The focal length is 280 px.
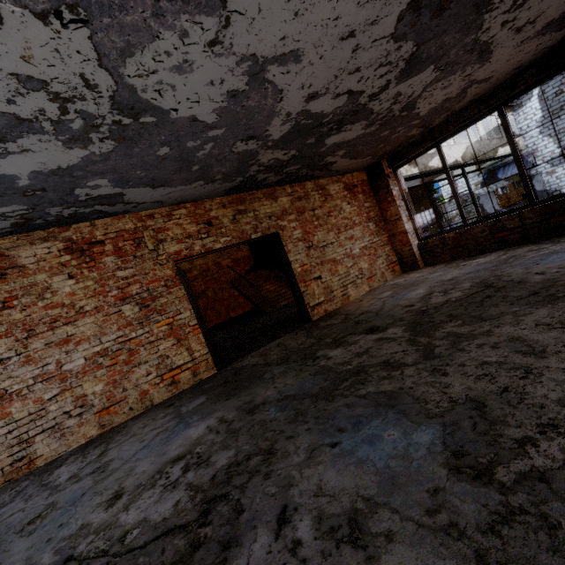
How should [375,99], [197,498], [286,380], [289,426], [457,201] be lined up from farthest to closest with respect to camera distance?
[457,201] → [375,99] → [286,380] → [289,426] → [197,498]

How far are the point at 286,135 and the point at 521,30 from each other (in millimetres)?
3440

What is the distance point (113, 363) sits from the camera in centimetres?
448

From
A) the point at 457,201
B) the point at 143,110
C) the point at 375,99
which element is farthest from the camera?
the point at 457,201

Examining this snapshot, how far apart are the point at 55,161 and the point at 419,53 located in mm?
4377

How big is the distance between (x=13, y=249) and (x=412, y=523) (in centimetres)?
553

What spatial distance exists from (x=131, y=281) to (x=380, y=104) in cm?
495

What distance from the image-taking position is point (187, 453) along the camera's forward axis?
2707mm

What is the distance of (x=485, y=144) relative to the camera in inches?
656

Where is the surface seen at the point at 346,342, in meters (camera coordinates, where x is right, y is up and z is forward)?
(0.94, -0.88, 4.15)

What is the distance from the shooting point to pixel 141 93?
97.7 inches

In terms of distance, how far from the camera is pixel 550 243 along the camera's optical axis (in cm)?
532

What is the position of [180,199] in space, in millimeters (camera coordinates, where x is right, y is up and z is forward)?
(-1858, 1520, 5148)

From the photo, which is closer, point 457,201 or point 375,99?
point 375,99

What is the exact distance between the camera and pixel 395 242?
8195 millimetres

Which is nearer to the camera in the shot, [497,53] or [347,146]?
[497,53]

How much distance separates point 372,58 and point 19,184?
13.7ft

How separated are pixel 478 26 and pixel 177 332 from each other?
19.8ft

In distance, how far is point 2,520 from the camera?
110 inches

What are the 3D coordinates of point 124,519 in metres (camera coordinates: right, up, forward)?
(-1.18, -1.76, 2.10)

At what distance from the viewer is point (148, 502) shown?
2186 millimetres

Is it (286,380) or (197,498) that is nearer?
(197,498)

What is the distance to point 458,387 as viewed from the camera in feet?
7.01
